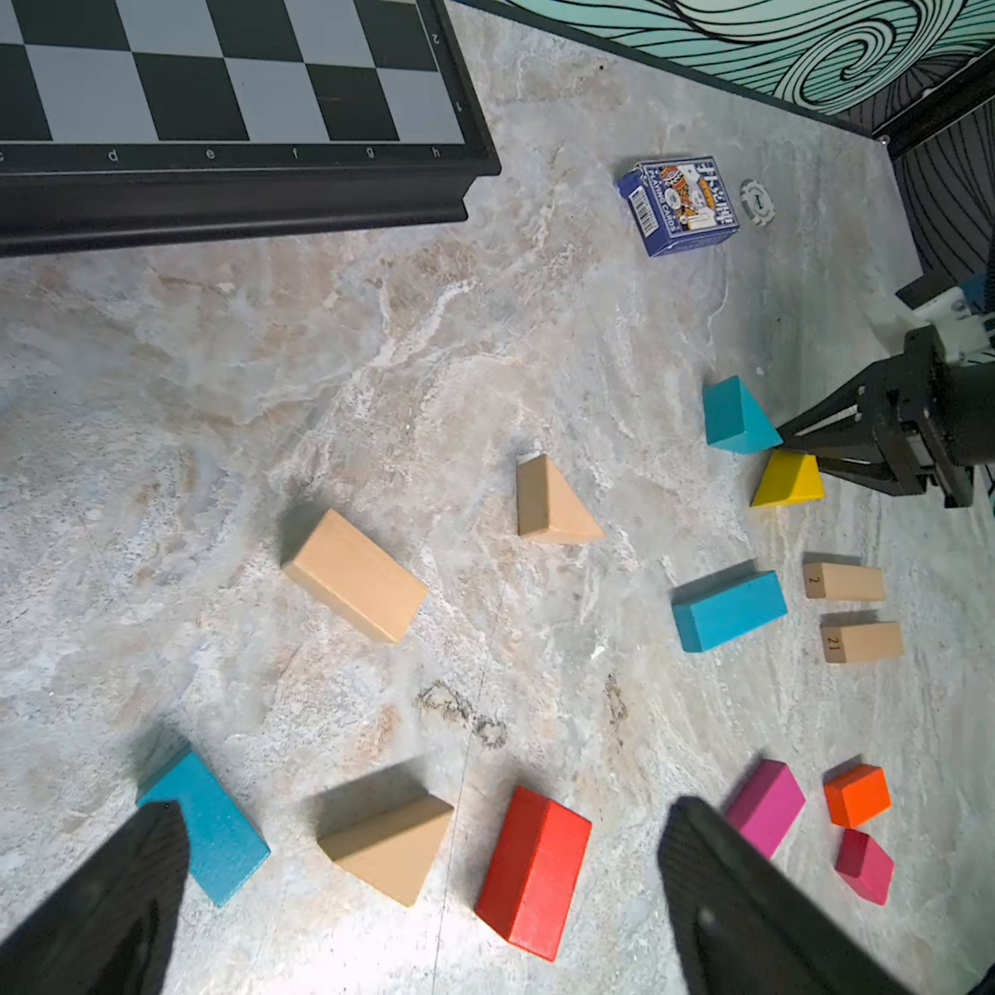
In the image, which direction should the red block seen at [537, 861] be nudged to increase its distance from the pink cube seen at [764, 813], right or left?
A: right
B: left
B
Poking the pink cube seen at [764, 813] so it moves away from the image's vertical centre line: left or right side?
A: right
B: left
B
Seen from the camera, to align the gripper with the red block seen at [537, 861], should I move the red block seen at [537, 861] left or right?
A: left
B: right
A
